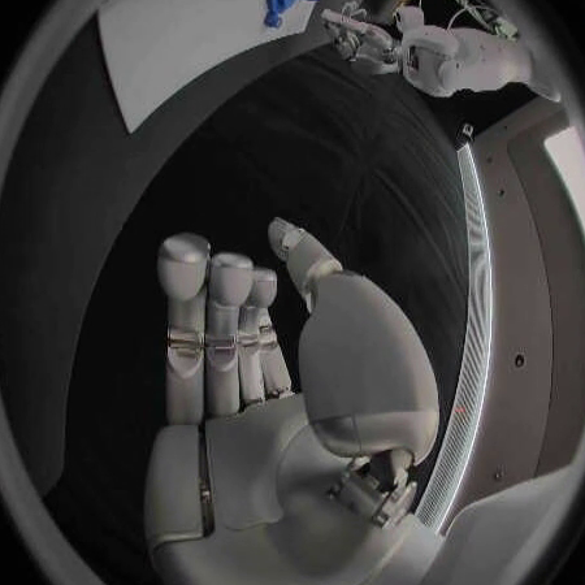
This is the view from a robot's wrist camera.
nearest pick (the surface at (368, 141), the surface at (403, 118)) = the surface at (368, 141)
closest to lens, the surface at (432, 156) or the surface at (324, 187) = the surface at (324, 187)
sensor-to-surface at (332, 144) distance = 739mm
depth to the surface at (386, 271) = 858mm
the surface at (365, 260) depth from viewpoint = 803mm
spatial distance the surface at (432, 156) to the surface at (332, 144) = 1273mm
